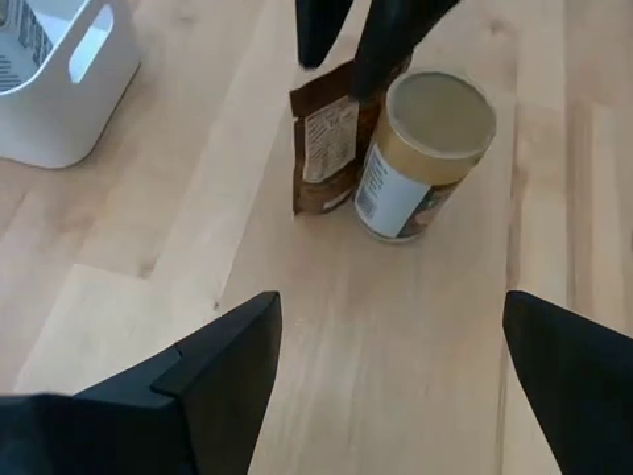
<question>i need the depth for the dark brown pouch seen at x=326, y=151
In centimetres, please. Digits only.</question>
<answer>24.1</answer>
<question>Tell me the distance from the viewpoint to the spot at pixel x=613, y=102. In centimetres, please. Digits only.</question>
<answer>37.4</answer>
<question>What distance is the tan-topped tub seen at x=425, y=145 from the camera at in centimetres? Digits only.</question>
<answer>20.2</answer>
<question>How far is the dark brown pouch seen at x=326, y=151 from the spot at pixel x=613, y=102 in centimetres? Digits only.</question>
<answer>31.1</answer>
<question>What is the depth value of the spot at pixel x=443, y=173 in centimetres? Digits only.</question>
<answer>20.9</answer>
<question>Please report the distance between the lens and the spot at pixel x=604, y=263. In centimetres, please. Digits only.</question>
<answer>30.8</answer>
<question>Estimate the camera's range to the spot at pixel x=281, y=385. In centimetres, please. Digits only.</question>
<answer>25.7</answer>
